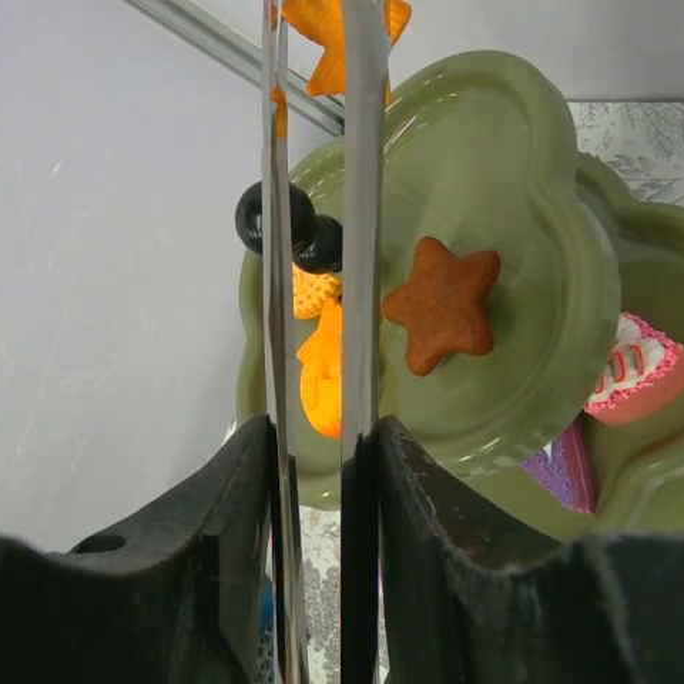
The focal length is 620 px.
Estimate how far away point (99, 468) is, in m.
0.731
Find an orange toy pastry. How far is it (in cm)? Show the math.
Pixel: (319, 355)
Edges: (319, 318), (319, 433)
Apparent size = 433 - 318 = 115 px
True size ≈ 5.1 cm
Distance = focal length × true size / apparent size = 620 × 5.1 / 115 = 27.5 cm
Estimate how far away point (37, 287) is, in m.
0.630
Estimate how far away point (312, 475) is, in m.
0.254
